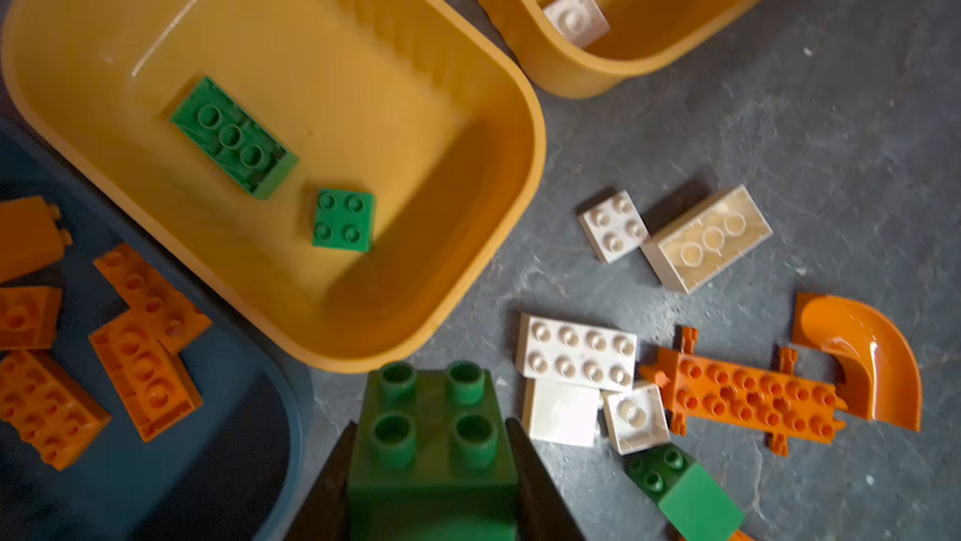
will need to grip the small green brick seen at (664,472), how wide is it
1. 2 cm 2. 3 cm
2
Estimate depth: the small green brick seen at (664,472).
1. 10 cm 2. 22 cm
2
